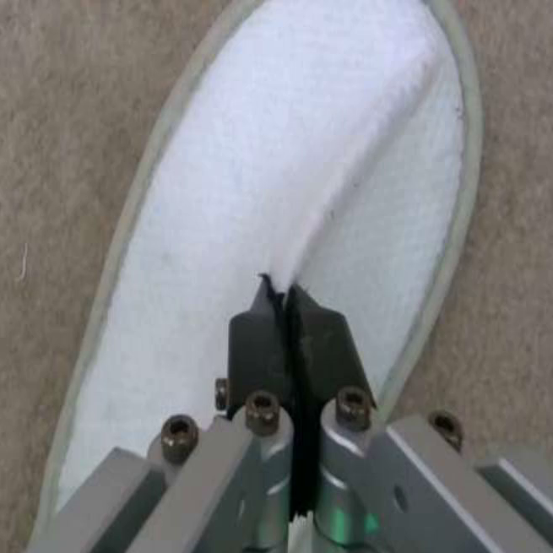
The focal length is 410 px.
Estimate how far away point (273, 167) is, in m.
0.170
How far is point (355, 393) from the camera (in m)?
0.092
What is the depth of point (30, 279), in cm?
20.3
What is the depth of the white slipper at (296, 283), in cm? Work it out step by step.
Physical span ≈ 14.1 cm
Endpoints: (115, 230), (432, 323)
Apparent span = √((432 - 115)² + (323 - 230)²) = 330 px
Depth = focal length · physical span / apparent span = 410 · 14.1 / 330 = 17.5 cm
